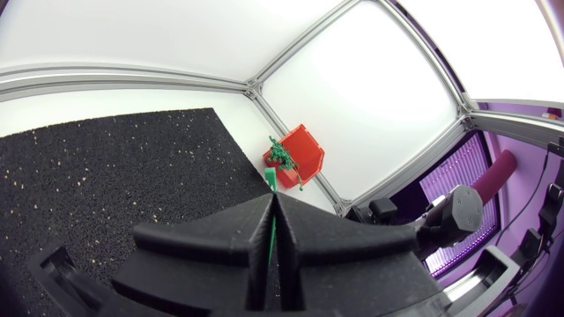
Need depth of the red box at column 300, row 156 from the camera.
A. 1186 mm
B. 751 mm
B. 751 mm
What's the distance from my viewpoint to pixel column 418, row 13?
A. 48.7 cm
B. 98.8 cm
A. 48.7 cm
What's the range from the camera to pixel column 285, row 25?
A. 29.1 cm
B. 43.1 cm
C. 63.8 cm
C. 63.8 cm
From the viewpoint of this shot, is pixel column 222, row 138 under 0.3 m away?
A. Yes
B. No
B. No
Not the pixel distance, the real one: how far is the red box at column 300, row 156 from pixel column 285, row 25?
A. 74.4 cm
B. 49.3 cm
B. 49.3 cm
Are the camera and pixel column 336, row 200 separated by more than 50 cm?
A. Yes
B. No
A. Yes
